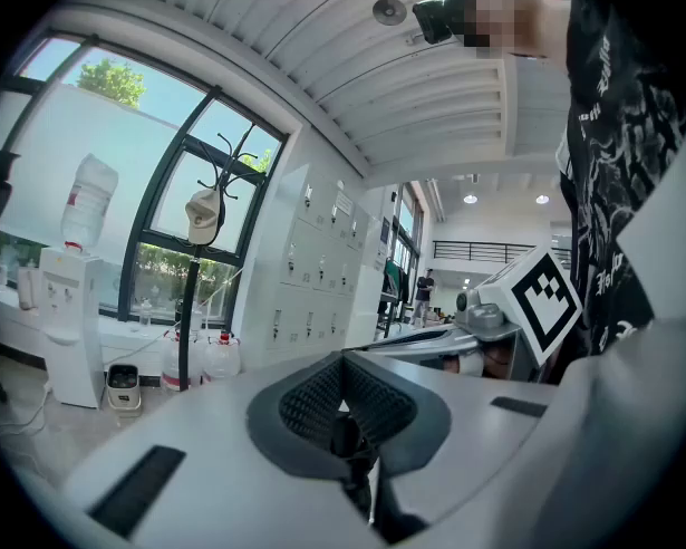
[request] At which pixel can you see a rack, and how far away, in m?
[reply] column 192, row 287, 0.6m
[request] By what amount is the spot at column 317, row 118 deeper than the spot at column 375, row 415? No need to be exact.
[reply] 1.4m
